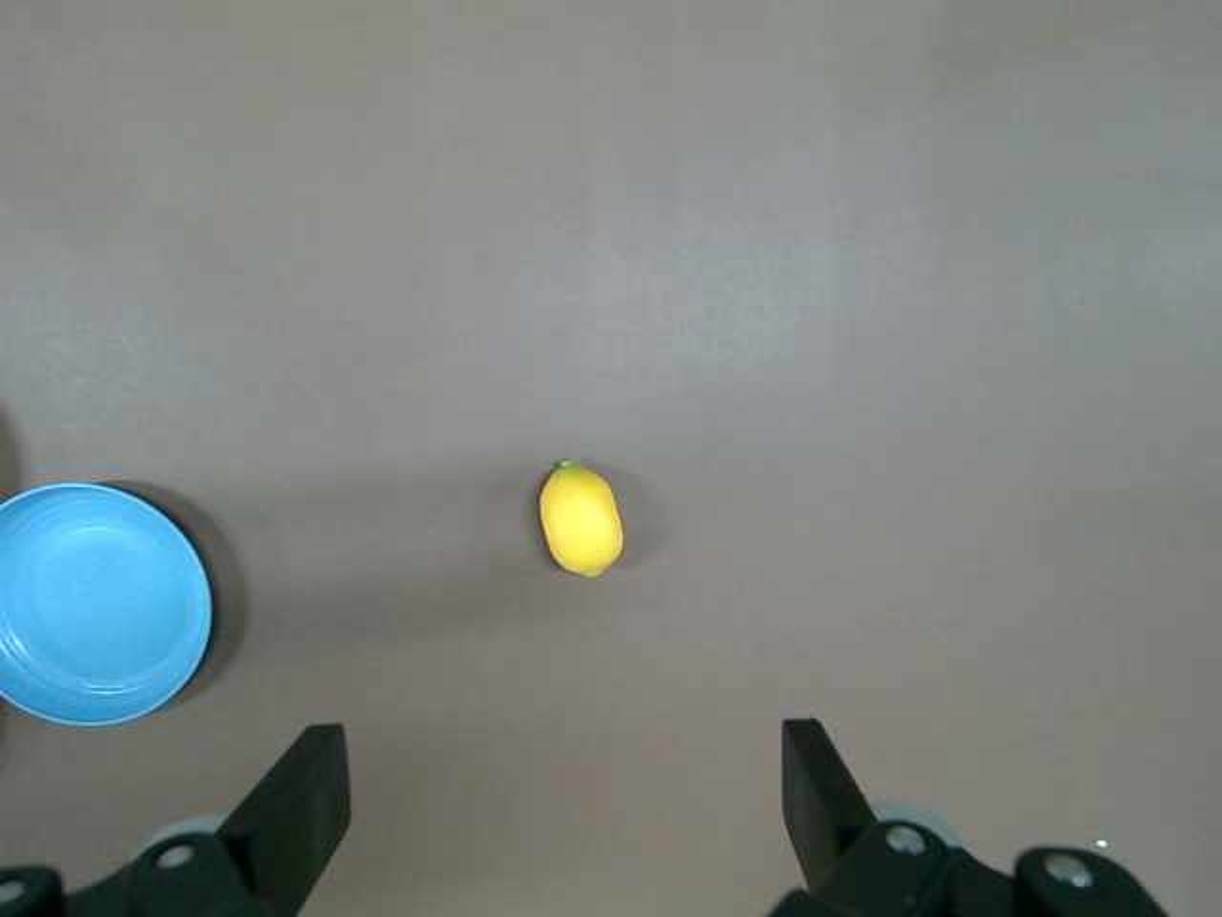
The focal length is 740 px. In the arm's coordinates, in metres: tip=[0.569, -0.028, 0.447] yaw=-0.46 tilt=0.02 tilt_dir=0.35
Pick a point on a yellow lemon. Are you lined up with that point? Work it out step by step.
Yellow lemon: pixel (579, 514)
Where the gripper would land: (588, 488)
Gap right in the picture ≈ -0.007 m
Gap up in the picture ≈ -0.018 m
Picture right, in the arm's axes = (cos(yaw), sin(yaw)) = (cos(-0.46), sin(-0.46)) = (0.896, -0.444)
Picture up, in the arm's axes = (-sin(yaw), cos(yaw)) = (0.444, 0.896)
Move = gap right × picture right + gap up × picture up = -0.007 × (0.896, -0.444) + (-0.018) × (0.444, 0.896) = (-0.014, -0.013) m
New position = tip + move = (0.569, -0.028) + (-0.014, -0.013) = (0.555, -0.041) m
Distance to move = √((-0.014)² + (-0.013)²) = 0.019 m
Lined up (within 0.02 m)? 0.019 < 0.02, so yes
